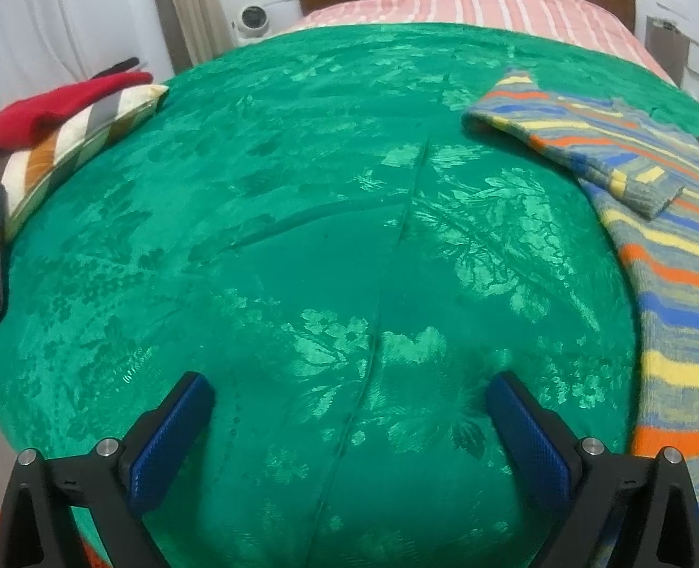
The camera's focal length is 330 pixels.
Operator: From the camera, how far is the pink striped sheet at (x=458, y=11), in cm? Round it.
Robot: I'd say 95 cm.
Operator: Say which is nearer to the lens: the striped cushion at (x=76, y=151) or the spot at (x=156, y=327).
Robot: The spot at (x=156, y=327).
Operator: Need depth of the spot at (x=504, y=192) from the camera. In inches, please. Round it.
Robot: 6 in from the camera.
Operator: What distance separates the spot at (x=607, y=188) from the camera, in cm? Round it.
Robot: The spot at (x=607, y=188) sits about 14 cm away.
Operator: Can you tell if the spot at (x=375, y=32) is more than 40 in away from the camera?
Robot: no
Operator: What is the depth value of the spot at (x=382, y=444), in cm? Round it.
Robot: It's roughly 9 cm from the lens.
